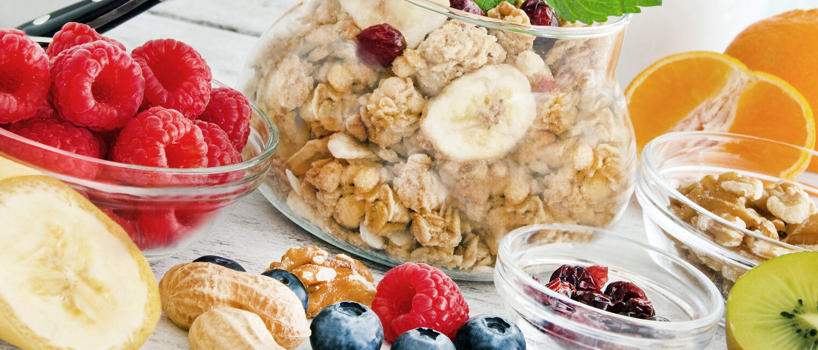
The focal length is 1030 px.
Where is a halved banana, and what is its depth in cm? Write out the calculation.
Location: (480, 114)
Endpoints: (427, 139), (530, 89)
Apparent size = √((530 − 427)² + (139 − 89)²) = 114 px
Physical size ≈ 3.0 cm
Depth = focal length × physical size ÷ apparent size = 1030 × 3.0 ÷ 114 = 27.1 cm
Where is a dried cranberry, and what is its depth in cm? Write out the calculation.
Location: (380, 45)
Endpoints: (355, 53), (402, 37)
Apparent size = √((402 − 355)² + (53 − 37)²) = 50 px
Physical size ≈ 1.3 cm
Depth = focal length × physical size ÷ apparent size = 1030 × 1.3 ÷ 50 = 26.8 cm
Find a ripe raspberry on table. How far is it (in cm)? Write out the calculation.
Location: (418, 301)
Endpoints: (374, 295), (468, 307)
Apparent size = √((468 − 374)² + (307 − 295)²) = 95 px
Physical size ≈ 2.3 cm
Depth = focal length × physical size ÷ apparent size = 1030 × 2.3 ÷ 95 = 24.9 cm
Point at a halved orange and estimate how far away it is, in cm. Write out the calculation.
Location: (721, 105)
Endpoints: (632, 83), (815, 128)
Apparent size = √((815 − 632)² + (128 − 83)²) = 188 px
Physical size ≈ 6.9 cm
Depth = focal length × physical size ÷ apparent size = 1030 × 6.9 ÷ 188 = 37.8 cm
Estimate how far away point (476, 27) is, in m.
0.267
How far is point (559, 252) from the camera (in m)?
0.286
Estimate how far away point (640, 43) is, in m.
0.420
